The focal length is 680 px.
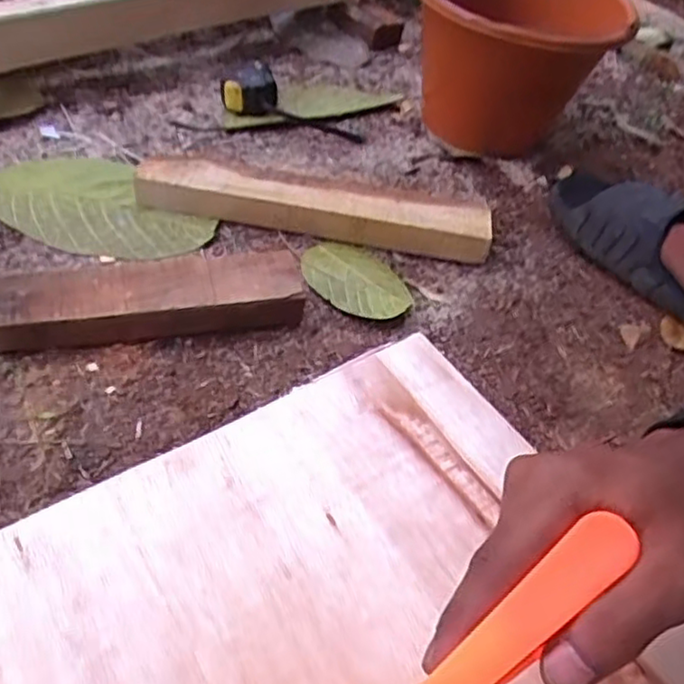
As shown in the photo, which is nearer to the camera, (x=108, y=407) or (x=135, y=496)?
(x=135, y=496)

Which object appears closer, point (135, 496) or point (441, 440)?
point (135, 496)

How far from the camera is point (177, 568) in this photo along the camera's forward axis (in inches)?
15.19

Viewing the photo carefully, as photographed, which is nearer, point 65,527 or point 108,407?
point 65,527

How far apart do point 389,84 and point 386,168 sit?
217 mm

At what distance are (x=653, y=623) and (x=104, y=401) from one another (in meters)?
0.41

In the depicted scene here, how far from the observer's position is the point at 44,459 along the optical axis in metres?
0.48

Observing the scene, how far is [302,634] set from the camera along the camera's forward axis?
14.68 inches

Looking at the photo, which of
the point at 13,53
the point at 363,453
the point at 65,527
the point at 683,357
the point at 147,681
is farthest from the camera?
the point at 13,53

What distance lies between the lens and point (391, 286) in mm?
631

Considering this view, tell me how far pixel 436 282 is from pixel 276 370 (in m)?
0.20

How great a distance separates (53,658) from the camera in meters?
0.34

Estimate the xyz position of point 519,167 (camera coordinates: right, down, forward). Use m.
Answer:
(0.218, -0.215, 0.838)

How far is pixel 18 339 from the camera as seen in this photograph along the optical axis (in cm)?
53.1

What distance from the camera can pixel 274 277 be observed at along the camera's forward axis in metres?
0.59

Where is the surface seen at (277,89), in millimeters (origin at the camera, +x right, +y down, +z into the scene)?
(-81, -318, 849)

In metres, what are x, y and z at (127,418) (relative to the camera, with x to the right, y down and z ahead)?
(-0.165, 0.059, 0.518)

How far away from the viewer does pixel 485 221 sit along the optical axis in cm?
68.2

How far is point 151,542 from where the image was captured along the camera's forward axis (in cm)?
39.2

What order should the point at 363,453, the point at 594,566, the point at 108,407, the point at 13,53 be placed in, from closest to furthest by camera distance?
the point at 594,566, the point at 363,453, the point at 108,407, the point at 13,53

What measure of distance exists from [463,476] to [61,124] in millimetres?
589

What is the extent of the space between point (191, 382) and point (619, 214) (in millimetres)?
459

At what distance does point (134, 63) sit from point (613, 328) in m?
0.69
